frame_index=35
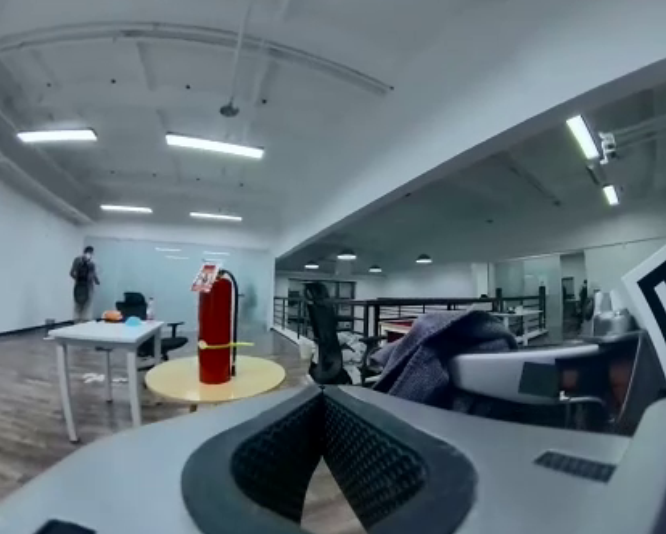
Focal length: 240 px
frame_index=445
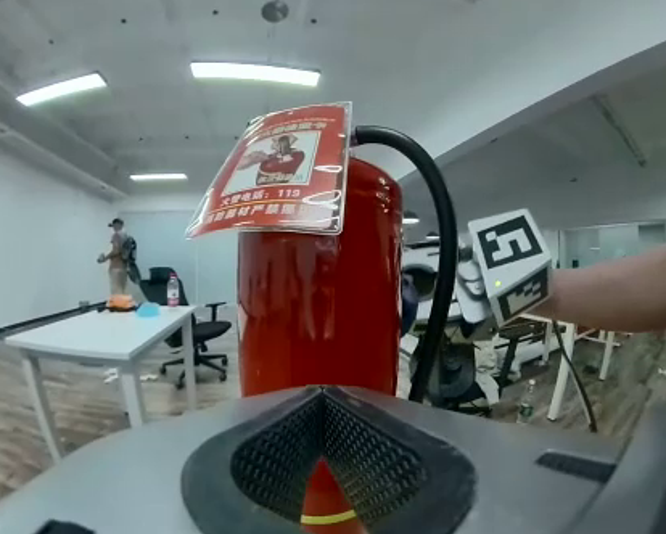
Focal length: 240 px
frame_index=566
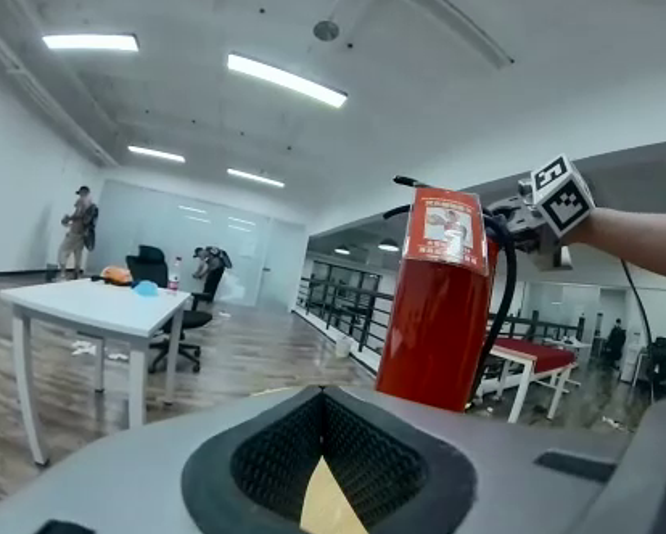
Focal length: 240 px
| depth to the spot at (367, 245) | 6.20 m |
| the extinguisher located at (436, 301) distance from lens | 0.27 m |
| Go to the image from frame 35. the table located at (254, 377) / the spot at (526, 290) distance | 7.83 m |
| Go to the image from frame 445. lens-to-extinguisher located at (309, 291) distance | 0.14 m |
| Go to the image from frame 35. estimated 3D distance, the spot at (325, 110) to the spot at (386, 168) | 1.47 m |
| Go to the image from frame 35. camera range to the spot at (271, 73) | 2.46 m |
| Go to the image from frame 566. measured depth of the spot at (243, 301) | 5.58 m |
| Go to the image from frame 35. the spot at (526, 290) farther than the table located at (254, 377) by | 5.07 m |
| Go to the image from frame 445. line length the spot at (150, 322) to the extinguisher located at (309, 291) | 1.25 m |
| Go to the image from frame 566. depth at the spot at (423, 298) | 0.28 m |
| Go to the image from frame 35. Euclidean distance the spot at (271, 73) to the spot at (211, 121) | 1.41 m |
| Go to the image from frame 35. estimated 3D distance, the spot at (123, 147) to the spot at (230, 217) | 2.88 m |
